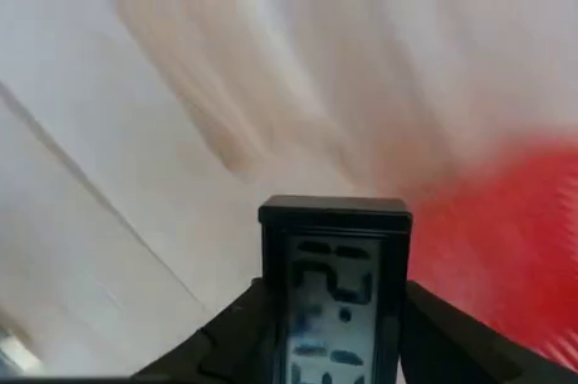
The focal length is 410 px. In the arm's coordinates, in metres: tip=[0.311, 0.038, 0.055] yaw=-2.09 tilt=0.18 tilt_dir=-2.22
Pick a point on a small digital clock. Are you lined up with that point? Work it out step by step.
Small digital clock: pixel (333, 319)
Where the gripper would land: (337, 298)
Offset right in the picture ~ -0.004 m
Offset up in the picture ~ 0.001 m
Picture right, in the arm's axes = (cos(yaw), sin(yaw)) = (cos(-2.09), sin(-2.09)) = (-0.496, -0.868)
Picture up, in the arm's axes = (-sin(yaw), cos(yaw)) = (0.868, -0.496)
Move = offset right * picture right + offset up * picture up = -0.004 * (-0.496, -0.868) + 0.001 * (0.868, -0.496) = (0.003, 0.003) m
Goal = tip + move = (0.311, 0.038) + (0.003, 0.003) = (0.314, 0.041) m
Distance to move = sqrt(0.003**2 + 0.003**2) = 0.004 m
Lined up (within 0.02 m)? 0.004 < 0.02, so yes
